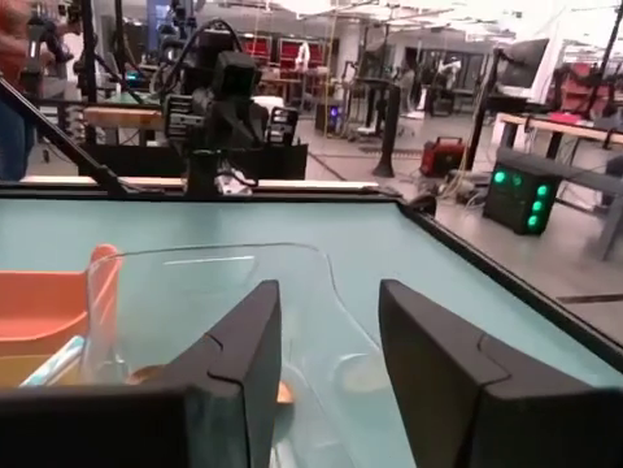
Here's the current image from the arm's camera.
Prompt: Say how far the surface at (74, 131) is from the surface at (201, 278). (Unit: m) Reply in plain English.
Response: As the crow flies, the surface at (74, 131) to the surface at (201, 278) is 1.993 m.

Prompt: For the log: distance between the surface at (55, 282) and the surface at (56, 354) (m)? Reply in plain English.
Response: The Euclidean distance from the surface at (55, 282) to the surface at (56, 354) measures 0.151 m.

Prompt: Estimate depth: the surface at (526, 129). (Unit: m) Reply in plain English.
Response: From the lens, the surface at (526, 129) is about 3.991 m away.

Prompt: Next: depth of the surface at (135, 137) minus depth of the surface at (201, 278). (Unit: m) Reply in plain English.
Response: The extra depth of the surface at (135, 137) over the surface at (201, 278) is 1.700 m.

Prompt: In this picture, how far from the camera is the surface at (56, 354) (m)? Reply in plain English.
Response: In camera coordinates, the surface at (56, 354) has a depth of 0.242 m.

